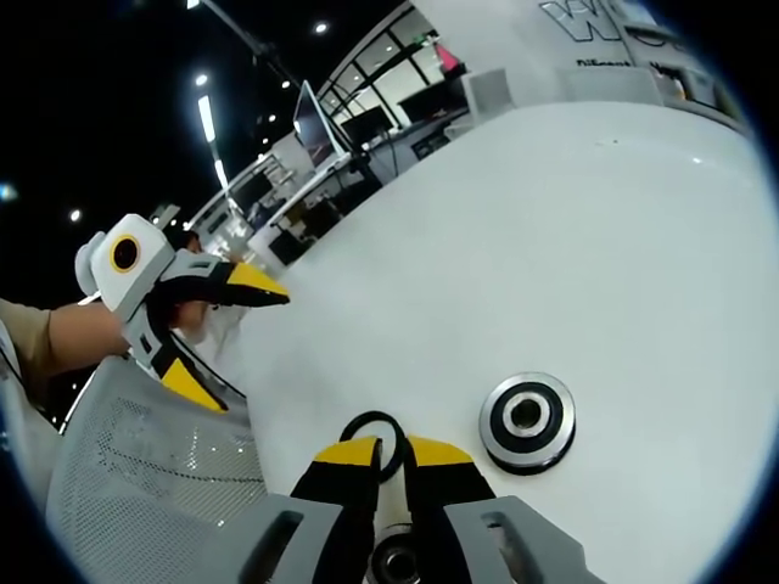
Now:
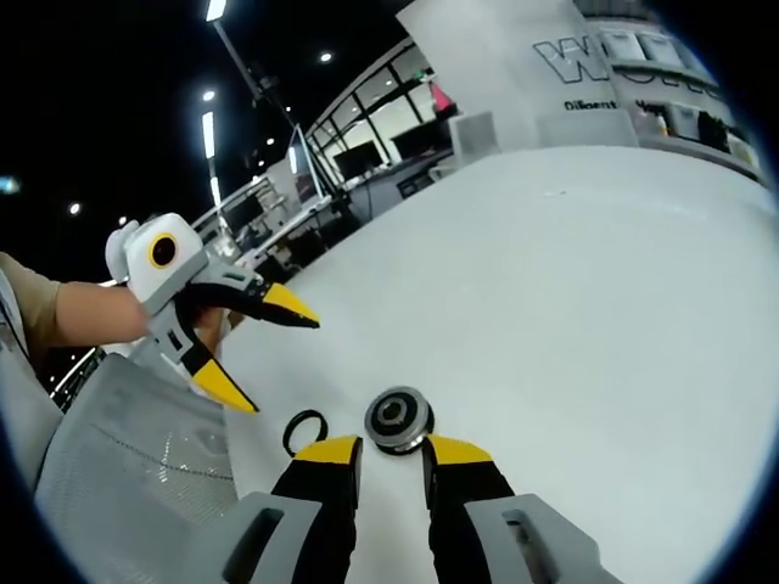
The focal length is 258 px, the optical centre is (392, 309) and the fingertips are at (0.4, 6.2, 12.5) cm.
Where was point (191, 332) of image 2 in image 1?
[164, 333]
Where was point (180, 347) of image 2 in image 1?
[150, 350]
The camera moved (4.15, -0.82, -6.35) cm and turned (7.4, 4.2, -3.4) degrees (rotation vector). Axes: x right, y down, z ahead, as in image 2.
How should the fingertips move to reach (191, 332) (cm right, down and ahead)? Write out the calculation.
In image 1: (164, 333)
Lens distortion: too large to triangulate
Depth by eye ≈ 15.2 cm
Right of the camera ≈ -15.3 cm
Down from the camera ≈ 1.8 cm
From the fingertips = (right, down, depth) − fingertips = (-15.3, 1.8, 15.2) − (0.4, 6.2, 12.5) = (-15.7, -4.4, 2.7) cm
Between the fingers? no
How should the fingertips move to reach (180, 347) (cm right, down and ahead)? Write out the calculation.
In image 1: (150, 350)
Lens distortion: too large to triangulate
Depth by eye ≈ 13.8 cm
Right of the camera ≈ -15.3 cm
Down from the camera ≈ 2.7 cm
From the fingertips = (right, down, depth) − fingertips = (-15.3, 2.7, 13.8) − (0.4, 6.2, 12.5) = (-15.7, -3.5, 1.3) cm
Between the fingers? no
